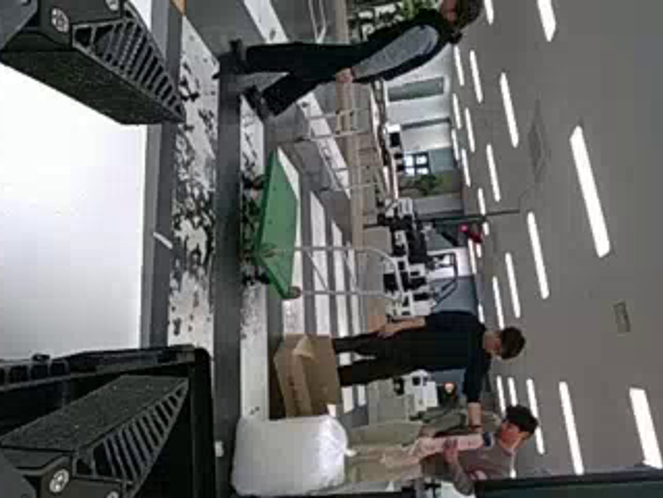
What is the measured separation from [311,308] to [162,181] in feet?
7.946

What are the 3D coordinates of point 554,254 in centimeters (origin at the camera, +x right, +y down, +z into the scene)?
(285.9, 6.8, 563.9)

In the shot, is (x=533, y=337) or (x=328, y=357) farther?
(x=533, y=337)

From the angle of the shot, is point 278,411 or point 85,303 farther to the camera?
point 278,411

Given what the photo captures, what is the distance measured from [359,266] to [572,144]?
361.5 centimetres

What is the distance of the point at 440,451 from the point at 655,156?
2.500m

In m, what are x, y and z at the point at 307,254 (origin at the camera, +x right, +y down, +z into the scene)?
(-0.219, 0.049, 4.247)

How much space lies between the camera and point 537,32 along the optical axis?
17.256ft

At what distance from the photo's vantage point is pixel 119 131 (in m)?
0.579

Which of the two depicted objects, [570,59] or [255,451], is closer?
[255,451]

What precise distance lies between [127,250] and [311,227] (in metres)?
3.977

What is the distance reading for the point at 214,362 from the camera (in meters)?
2.286

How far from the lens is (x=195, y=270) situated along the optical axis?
220.3 cm

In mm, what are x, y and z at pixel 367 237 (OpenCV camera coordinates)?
(572, -177, 7016)

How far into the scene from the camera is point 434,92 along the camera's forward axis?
31.449 feet

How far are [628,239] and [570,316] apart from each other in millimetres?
2006

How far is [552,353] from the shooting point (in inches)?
246.86

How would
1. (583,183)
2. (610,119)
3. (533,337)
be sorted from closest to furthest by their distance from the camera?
(610,119) → (583,183) → (533,337)

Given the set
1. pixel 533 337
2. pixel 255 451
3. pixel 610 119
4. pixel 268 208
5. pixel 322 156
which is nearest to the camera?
pixel 255 451

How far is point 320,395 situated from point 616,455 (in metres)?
3.256

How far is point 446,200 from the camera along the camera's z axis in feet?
32.375

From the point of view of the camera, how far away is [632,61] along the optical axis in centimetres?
317.9

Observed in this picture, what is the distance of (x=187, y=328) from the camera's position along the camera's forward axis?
2074 mm
